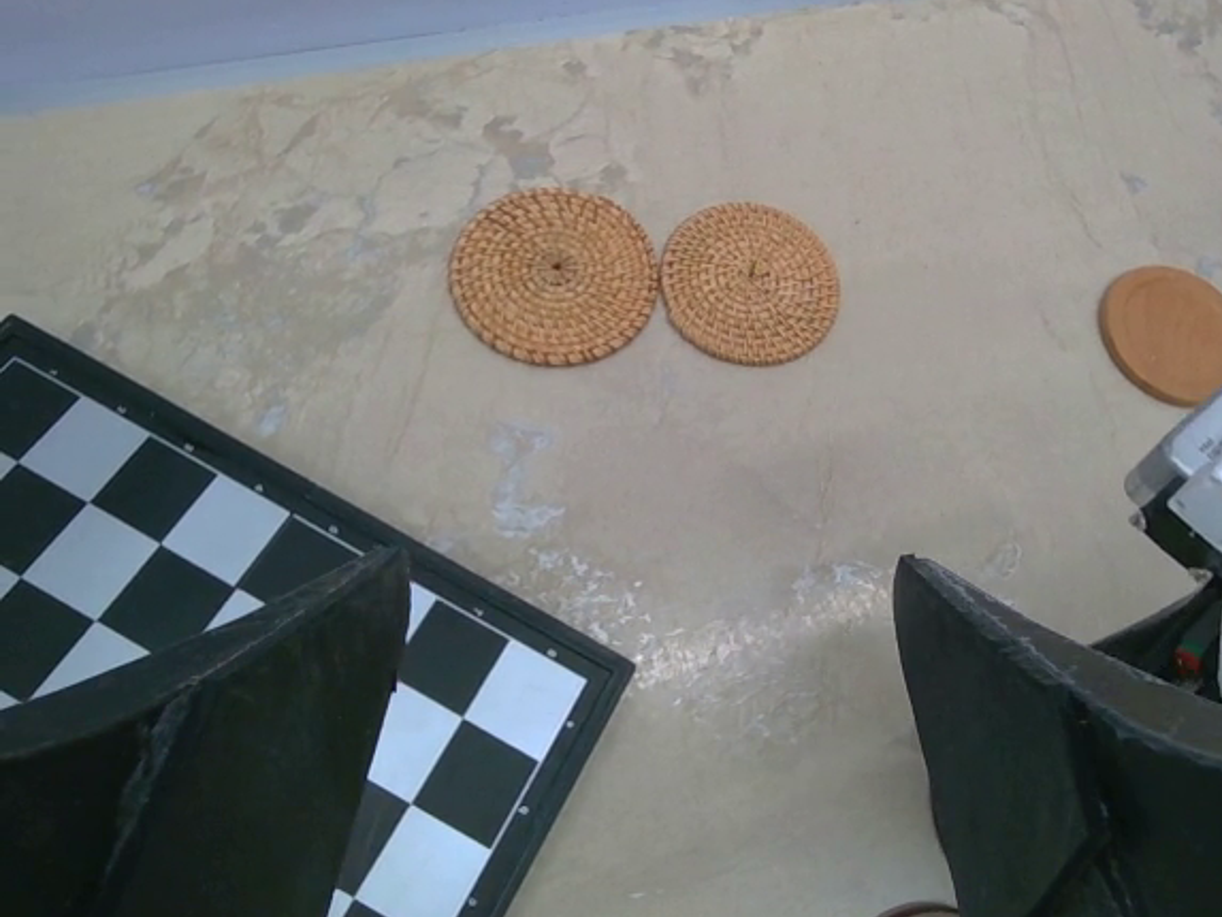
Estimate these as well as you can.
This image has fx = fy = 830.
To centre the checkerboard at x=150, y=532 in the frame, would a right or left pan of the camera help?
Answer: left
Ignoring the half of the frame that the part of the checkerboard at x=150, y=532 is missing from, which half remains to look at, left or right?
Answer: left
